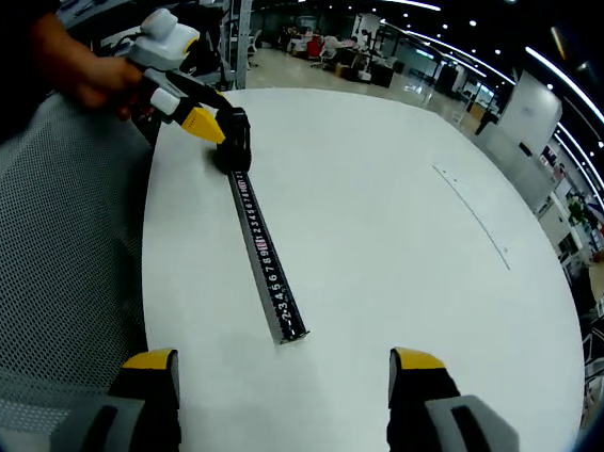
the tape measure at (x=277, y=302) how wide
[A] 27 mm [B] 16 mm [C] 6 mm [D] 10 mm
[A]

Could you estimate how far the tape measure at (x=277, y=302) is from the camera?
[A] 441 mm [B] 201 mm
[B]

